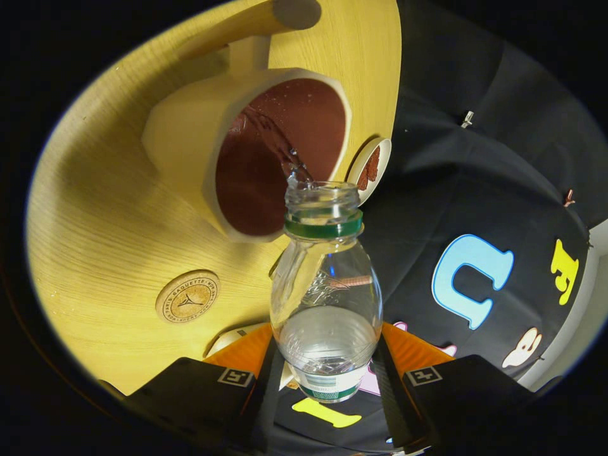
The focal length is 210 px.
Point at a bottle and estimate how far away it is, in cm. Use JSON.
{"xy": [325, 292], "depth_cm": 8.6}
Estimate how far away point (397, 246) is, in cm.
61.6
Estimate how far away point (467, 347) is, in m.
0.490
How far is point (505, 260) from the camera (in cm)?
53.9
